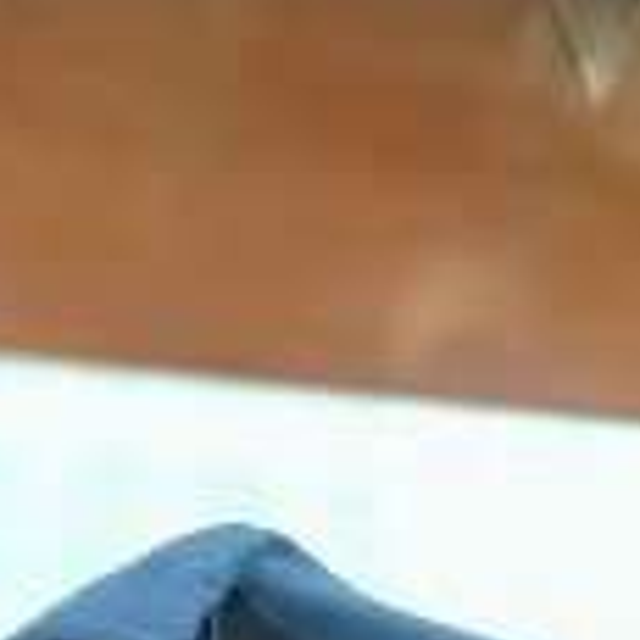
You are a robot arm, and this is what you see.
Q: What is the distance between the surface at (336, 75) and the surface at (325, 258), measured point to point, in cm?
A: 21.9 centimetres.
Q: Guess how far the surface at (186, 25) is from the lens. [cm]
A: 109.8 centimetres.
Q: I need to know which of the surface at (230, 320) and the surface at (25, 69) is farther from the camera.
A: The surface at (25, 69).
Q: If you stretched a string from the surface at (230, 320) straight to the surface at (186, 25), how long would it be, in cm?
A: 33.1 centimetres.
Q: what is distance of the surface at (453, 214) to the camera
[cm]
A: 99.8 centimetres.
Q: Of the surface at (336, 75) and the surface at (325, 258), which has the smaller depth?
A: The surface at (325, 258).
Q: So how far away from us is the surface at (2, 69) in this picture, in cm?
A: 100.9 centimetres.
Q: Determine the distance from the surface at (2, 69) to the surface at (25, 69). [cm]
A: 1.7 centimetres.
